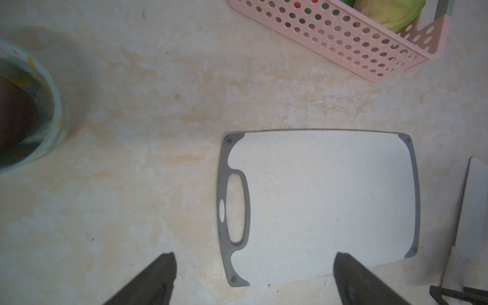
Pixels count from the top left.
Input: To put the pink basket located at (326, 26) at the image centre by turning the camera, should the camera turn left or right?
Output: right
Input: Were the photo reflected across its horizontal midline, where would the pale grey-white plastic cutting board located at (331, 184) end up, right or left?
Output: right
